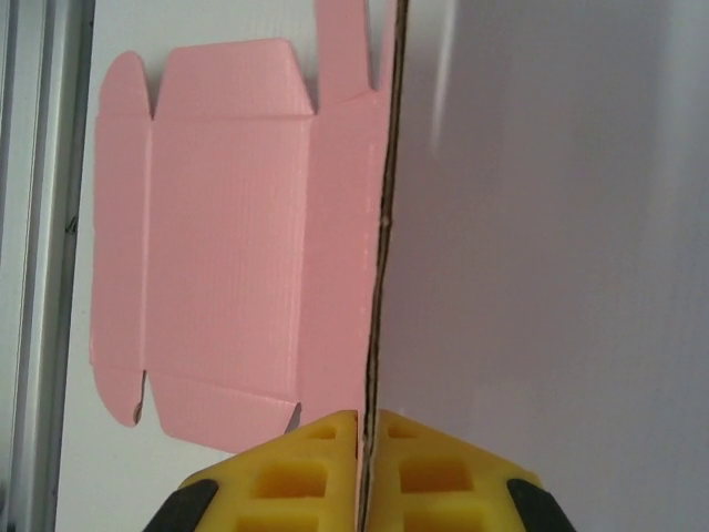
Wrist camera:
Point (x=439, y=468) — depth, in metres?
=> roughly 0.071 metres
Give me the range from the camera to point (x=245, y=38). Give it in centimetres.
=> roughly 22.2 centimetres
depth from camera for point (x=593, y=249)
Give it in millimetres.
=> roughly 186 millimetres
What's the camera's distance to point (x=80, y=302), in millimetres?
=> roughly 251 millimetres
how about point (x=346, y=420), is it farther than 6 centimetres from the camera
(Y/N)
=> Y
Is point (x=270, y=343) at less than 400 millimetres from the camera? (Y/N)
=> Y
